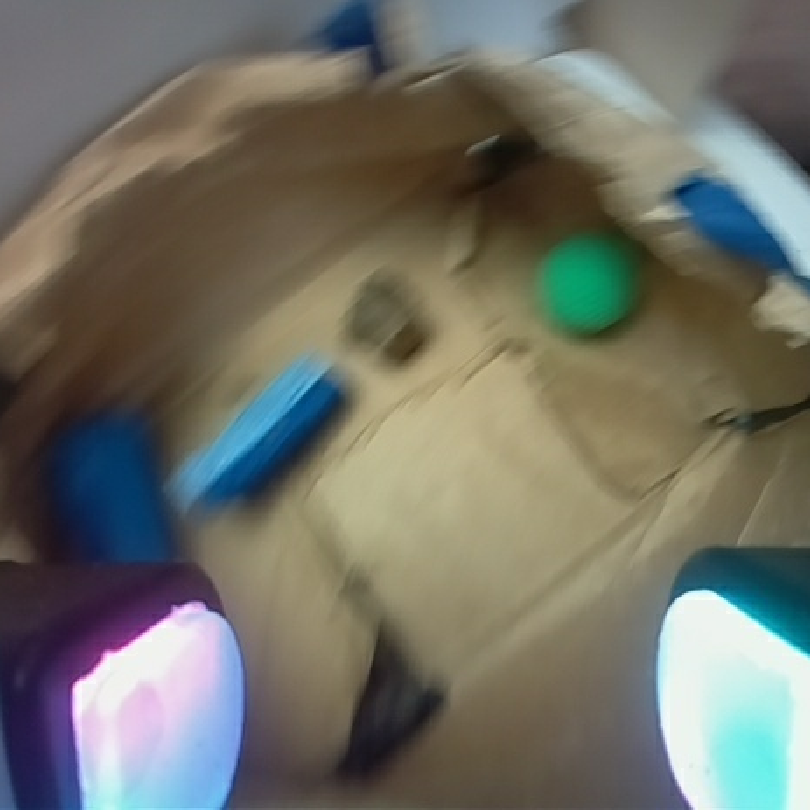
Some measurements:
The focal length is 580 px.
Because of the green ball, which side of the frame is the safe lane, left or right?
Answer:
Left
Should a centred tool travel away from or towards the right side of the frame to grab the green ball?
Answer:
Towards
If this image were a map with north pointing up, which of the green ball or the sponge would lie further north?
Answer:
The green ball
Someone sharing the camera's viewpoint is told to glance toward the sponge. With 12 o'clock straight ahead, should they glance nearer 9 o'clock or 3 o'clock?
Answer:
9 o'clock
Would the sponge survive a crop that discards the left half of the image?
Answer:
No
